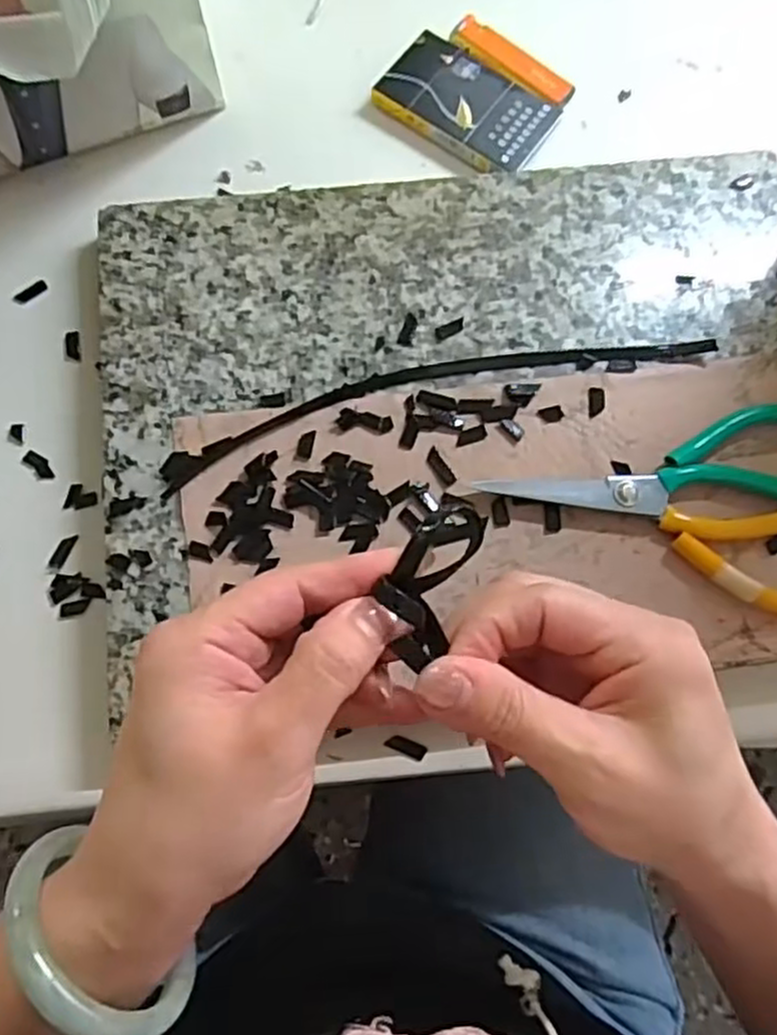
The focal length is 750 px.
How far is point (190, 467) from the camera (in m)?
0.379
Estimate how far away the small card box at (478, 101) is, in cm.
44.7
